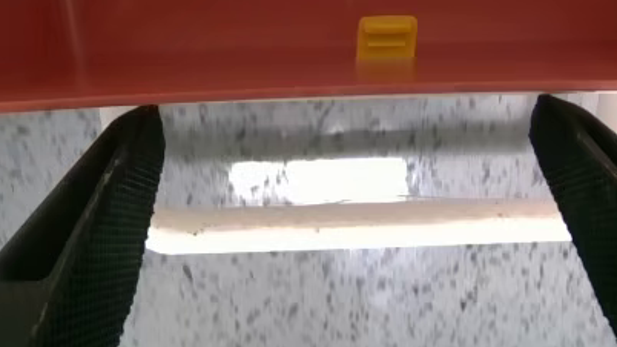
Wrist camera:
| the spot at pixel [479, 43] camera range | 159 millimetres |
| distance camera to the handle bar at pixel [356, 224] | 190 millimetres |
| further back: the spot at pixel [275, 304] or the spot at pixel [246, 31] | The spot at pixel [275, 304] |
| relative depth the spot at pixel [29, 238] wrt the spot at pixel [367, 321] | -131 millimetres |
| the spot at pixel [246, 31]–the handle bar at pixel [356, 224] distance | 83 millimetres |
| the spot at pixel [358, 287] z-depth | 203 millimetres |
